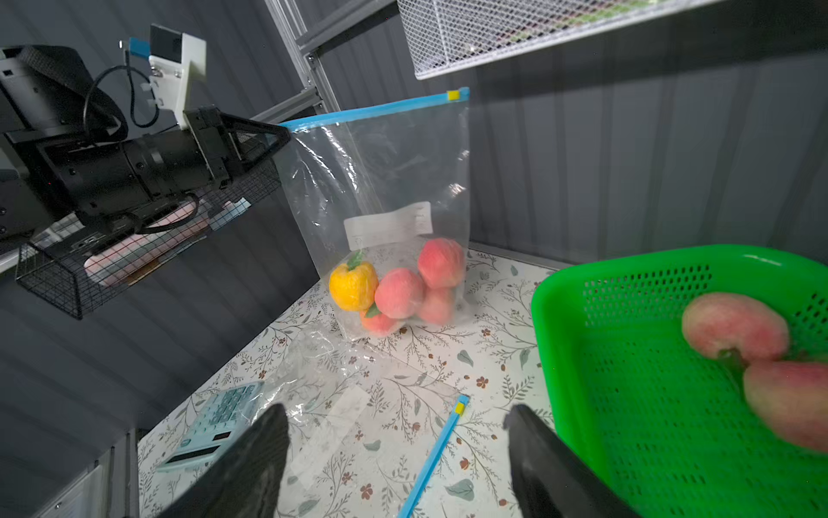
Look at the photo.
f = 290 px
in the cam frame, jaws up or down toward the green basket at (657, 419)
down

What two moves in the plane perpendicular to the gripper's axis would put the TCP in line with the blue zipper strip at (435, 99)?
right: 1.3 in, up: 3.4 in

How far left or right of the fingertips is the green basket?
right: 10.8 in

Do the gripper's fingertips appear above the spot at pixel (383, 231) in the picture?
no

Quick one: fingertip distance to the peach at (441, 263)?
about 12.2 in

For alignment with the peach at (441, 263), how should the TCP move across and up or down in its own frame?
right: 2.0 in, down: 3.9 in

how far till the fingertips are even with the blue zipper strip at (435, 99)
about 11.2 in

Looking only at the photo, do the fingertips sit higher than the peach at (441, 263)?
no

